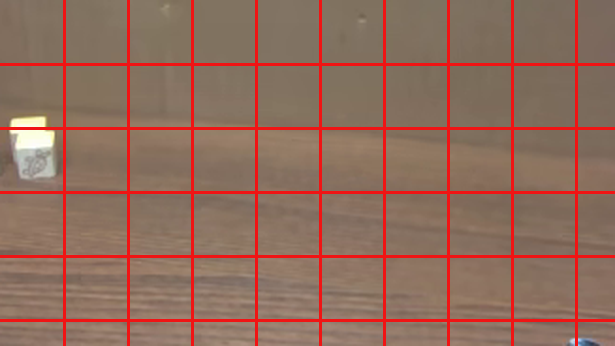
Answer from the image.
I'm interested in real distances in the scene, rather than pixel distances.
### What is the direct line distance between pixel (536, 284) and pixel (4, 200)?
around 39.8 centimetres

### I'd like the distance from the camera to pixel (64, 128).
around 58.3 centimetres

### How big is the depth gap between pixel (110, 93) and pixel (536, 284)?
around 19.4 centimetres

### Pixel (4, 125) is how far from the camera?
around 58.5 centimetres

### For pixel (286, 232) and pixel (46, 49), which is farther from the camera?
pixel (46, 49)

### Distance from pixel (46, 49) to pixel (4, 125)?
around 8.9 centimetres

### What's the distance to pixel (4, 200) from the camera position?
around 46.1 centimetres

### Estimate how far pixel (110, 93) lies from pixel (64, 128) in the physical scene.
around 6.7 centimetres

